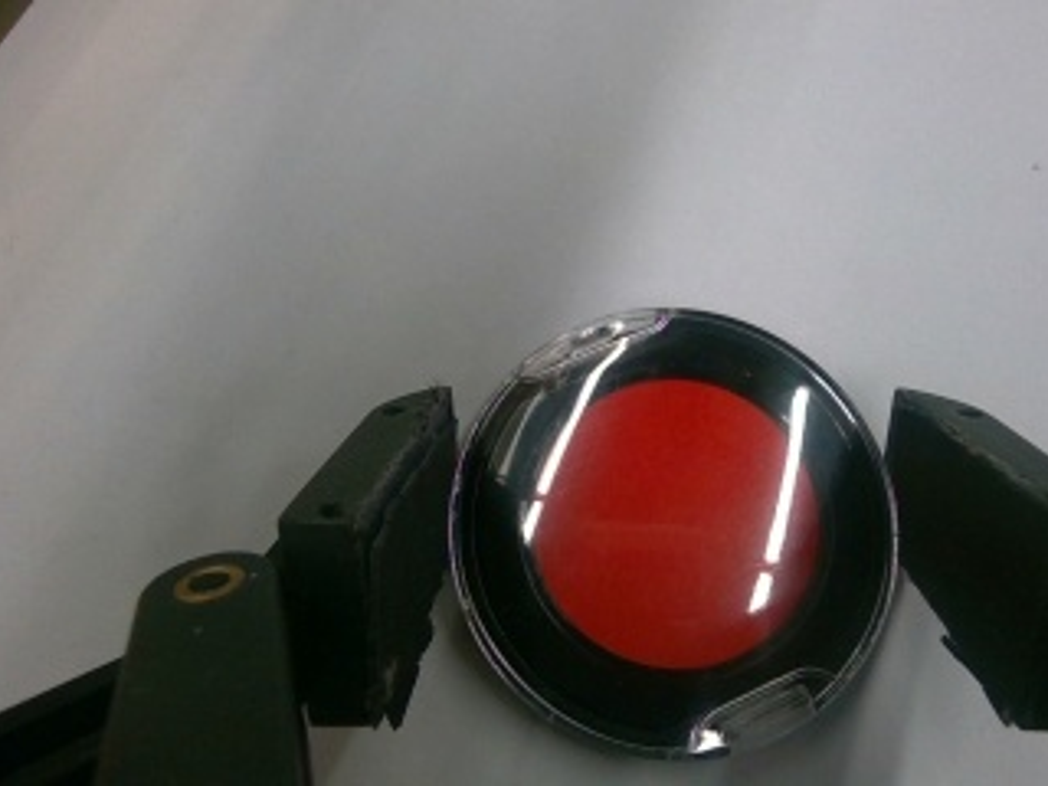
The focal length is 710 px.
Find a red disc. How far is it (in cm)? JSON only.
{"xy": [673, 545], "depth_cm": 8.6}
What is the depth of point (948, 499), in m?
0.082
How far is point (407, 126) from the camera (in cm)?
13.1
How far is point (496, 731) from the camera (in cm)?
10.0
